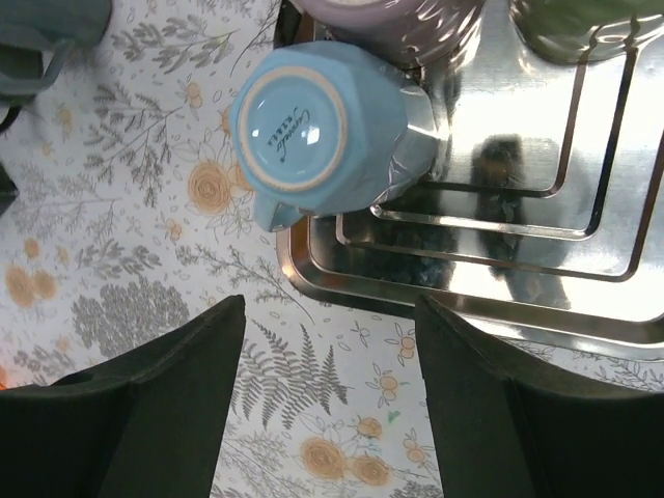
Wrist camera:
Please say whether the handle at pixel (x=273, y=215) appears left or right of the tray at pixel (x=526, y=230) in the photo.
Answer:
left
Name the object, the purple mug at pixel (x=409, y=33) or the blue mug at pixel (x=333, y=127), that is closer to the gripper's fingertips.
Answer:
the blue mug
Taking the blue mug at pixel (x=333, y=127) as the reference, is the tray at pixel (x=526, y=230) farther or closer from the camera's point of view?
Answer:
farther
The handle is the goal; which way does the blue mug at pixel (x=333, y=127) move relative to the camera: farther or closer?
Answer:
farther
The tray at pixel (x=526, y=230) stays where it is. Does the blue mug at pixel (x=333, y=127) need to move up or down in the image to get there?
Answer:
down
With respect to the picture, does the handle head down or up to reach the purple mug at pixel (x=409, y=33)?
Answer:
up
